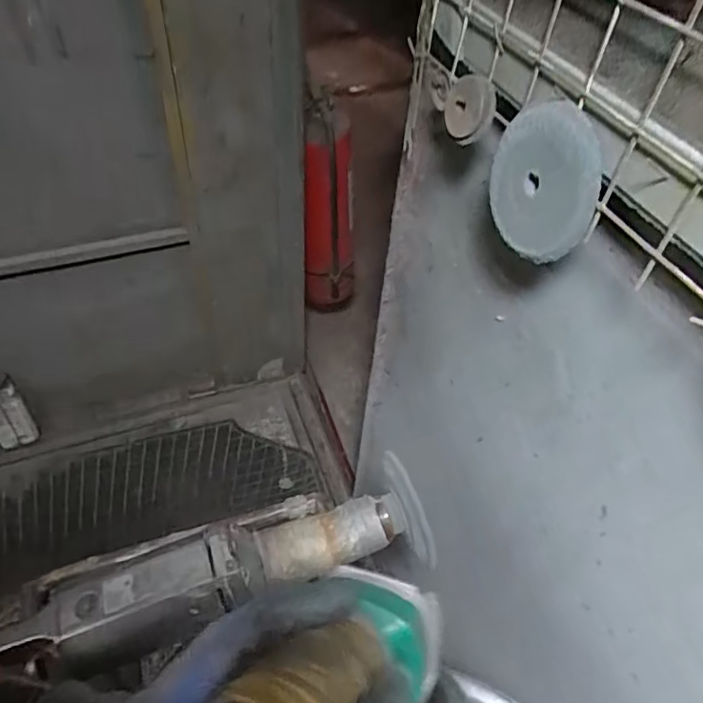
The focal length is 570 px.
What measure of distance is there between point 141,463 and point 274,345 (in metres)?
0.493

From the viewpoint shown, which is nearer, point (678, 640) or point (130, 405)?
point (678, 640)

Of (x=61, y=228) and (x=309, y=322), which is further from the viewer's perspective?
(x=309, y=322)

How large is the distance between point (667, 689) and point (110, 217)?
138.8 centimetres

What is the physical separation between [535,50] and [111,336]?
1234 mm

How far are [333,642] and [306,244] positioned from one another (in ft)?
4.214

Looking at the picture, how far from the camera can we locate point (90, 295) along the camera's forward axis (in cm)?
132.2

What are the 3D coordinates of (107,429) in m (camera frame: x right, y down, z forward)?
(-0.660, 0.210, 1.540)

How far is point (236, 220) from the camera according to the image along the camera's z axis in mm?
1461

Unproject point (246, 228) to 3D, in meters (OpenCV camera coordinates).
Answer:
(-0.274, -0.321, 1.483)

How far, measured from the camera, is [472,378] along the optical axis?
0.716 meters

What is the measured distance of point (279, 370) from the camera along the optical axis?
164.9 centimetres

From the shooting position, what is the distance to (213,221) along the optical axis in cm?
145.5

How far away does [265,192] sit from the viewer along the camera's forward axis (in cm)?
137.1

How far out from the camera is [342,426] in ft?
5.377

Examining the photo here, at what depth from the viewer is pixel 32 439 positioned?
4.799 ft

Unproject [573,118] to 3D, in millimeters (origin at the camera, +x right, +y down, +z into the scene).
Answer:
(154, -161, 395)

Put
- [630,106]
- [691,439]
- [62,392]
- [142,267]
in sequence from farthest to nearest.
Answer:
[62,392]
[142,267]
[691,439]
[630,106]

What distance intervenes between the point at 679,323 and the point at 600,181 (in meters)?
0.125

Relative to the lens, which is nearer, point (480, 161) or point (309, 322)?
point (480, 161)

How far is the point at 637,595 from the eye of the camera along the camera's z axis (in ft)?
1.735

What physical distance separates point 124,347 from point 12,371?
0.254 meters

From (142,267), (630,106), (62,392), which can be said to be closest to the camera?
(630,106)
